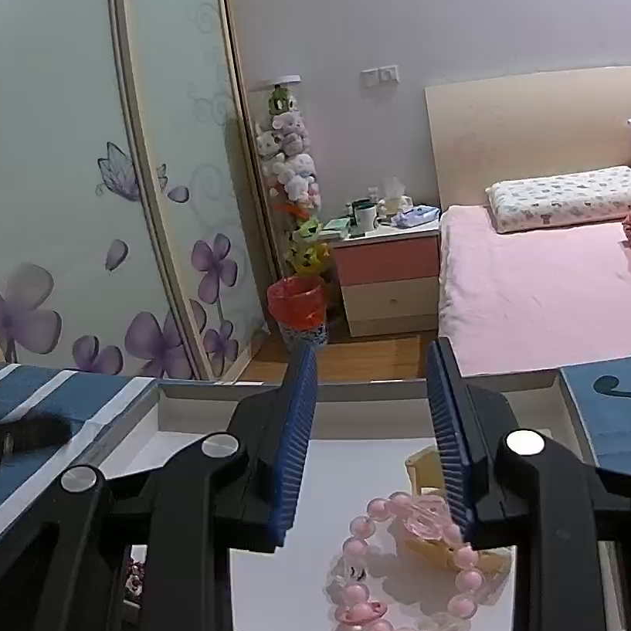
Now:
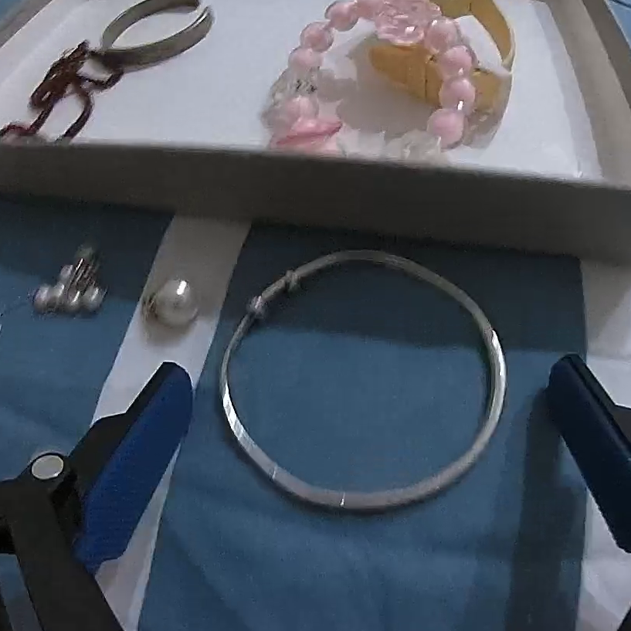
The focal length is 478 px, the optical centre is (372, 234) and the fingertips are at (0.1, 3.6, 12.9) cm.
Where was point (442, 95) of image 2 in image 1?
[458, 582]
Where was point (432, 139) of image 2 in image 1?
[453, 618]
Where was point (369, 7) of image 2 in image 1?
[400, 507]
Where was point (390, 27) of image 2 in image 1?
[417, 526]
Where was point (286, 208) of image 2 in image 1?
out of view
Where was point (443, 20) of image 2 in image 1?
[454, 521]
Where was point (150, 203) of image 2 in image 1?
out of view
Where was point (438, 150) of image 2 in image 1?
[459, 622]
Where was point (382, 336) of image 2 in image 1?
out of view
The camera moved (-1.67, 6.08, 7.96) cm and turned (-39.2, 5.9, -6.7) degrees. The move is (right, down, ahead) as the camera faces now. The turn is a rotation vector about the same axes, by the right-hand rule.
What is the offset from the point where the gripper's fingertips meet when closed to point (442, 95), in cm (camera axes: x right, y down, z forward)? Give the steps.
In image 1: (458, 582)
Lens distortion: too large to triangulate
Depth ≈ 14.8 cm
Right of the camera ≈ 2.3 cm
Down from the camera ≈ -4.5 cm
Offset = (right, down, depth) − fingertips = (2.3, -4.5, 14.8) − (0.1, 3.6, 12.9) = (2.2, -8.1, 1.9) cm
Between the fingers? no
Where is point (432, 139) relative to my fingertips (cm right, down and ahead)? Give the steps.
In image 1: (453, 618)
Lens distortion: too large to triangulate
Depth ≈ 14.4 cm
Right of the camera = (x − centre x) × depth / focal length = (432 − 372) × 14.4 / 478 = 1.8 cm
Down from the camera = (y − centre y) × depth / focal length = (139 − 234) × 14.4 / 478 = -2.9 cm
Offset = (right, down, depth) − fingertips = (1.8, -2.9, 14.4) − (0.1, 3.6, 12.9) = (1.7, -6.5, 1.5) cm
Between the fingers? no
